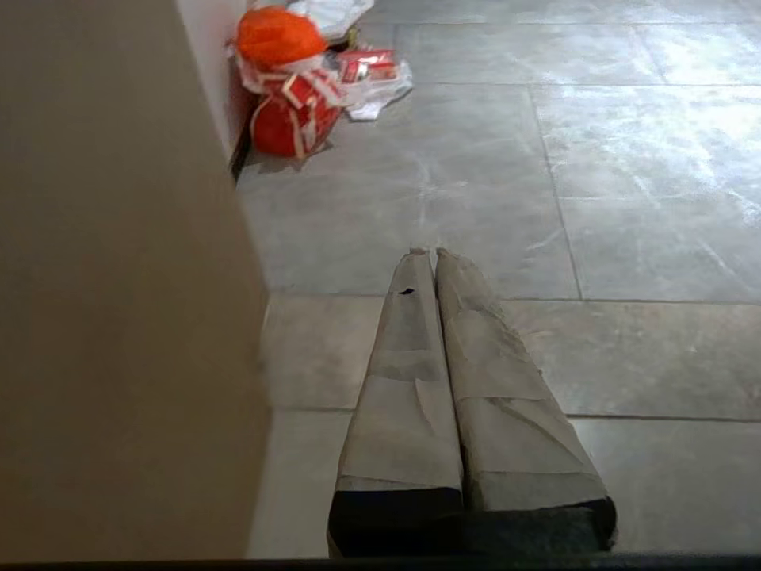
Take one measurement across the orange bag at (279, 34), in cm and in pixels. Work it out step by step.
Actual size ≈ 17.5 cm
Endpoints: (237, 45), (314, 25)
Size in the image = √((314 − 237)² + (45 − 25)²) = 80 px
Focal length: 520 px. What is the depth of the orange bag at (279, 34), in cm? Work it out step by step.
Distance = focal length × actual size / size in the image = 520 × 17.5 / 80 = 113.8 cm
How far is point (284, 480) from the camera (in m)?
0.78
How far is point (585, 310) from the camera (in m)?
0.97
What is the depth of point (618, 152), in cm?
128.5
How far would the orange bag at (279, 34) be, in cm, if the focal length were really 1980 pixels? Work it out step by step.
Distance = focal length × actual size / size in the image = 1980 × 17.5 / 80 = 433.1 cm
